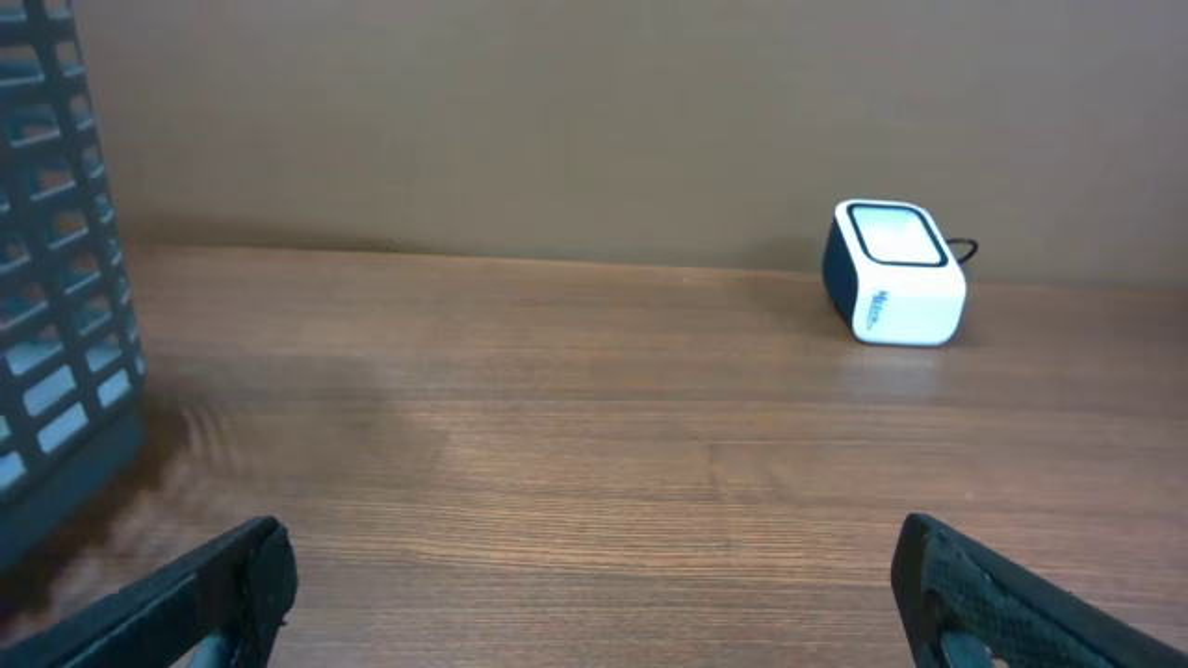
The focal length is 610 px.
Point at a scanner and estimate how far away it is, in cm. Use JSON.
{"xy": [895, 271], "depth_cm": 48.0}
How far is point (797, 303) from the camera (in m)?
0.555
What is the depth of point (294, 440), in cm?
36.0
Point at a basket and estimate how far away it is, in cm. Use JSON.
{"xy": [56, 334], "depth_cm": 28.2}
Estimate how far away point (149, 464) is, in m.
0.337
